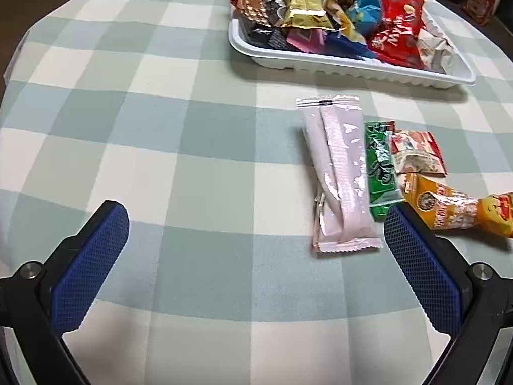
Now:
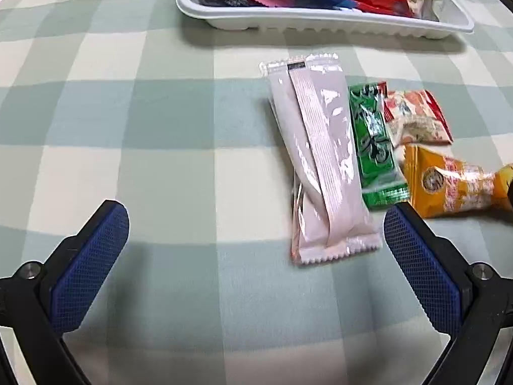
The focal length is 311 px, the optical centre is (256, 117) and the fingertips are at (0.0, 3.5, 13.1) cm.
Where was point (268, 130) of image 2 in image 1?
[299, 152]
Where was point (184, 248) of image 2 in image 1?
[226, 236]
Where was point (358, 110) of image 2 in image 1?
[371, 141]
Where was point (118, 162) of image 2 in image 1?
[174, 165]
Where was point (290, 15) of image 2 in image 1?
[321, 61]
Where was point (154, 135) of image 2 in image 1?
[205, 147]
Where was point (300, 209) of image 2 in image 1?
[321, 211]
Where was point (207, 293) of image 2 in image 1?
[243, 272]
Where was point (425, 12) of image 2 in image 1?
[435, 65]
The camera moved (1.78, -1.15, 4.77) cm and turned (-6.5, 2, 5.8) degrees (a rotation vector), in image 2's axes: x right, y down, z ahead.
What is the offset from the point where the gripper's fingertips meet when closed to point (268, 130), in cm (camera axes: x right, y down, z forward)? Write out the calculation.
In image 1: (299, 152)
Lens distortion: small
With the camera's turn undone = (299, 152) rotated by (6.5, -2, -5.8) degrees = (289, 113)
Shift in x = 289 − 268 = 21 px
Pixels from centre = 289 − 256 = 33 px
Depth = (focal length × move right − pixels from centre × move ahead) ÷ shift = (311 × 1.78 − 33 × 4.77) ÷ 21 = (553.58 − 157.41) ÷ 21 = 396.17 ÷ 21 = 18.9 cm
Right of the camera = (x − centre x) × depth ÷ focal length = (268 − 256) × 18.9 ÷ 311 = 0.7 cm
Down from the camera = (y − centre y) × depth ÷ focal length = (130 − 117) × 18.9 ÷ 311 = 0.8 cm
Offset = (right, down, depth) − fingertips = (0.7, 0.8, 18.9) − (0.0, 3.5, 13.1) = (0.7, -2.7, 5.8) cm
Between the fingers? no
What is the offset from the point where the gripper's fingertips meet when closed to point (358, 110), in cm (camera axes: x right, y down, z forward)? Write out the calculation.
In image 1: (371, 141)
Lens distortion: small
With the camera's turn undone = (371, 141) rotated by (6.5, -2, -5.8) degrees = (359, 95)
Shift in y = 95 − 110 = -15 px
Pixels from centre = 95 − 117 = -22 px
Depth = (focal length × move down − pixels from centre × move ahead) ÷ shift = (311 × (-1.15) − (-22) × 4.77) ÷ (-15) = (-357.65 − (-104.94)) ÷ (-15) = -252.71 ÷ (-15) = 16.8 cm
Right of the camera ≈ 5.8 cm
Down from the camera ≈ -0.4 cm
Offset = (right, down, depth) − fingertips = (5.8, -0.4, 16.8) − (0.0, 3.5, 13.1) = (5.8, -3.9, 3.7) cm
Between the fingers? no
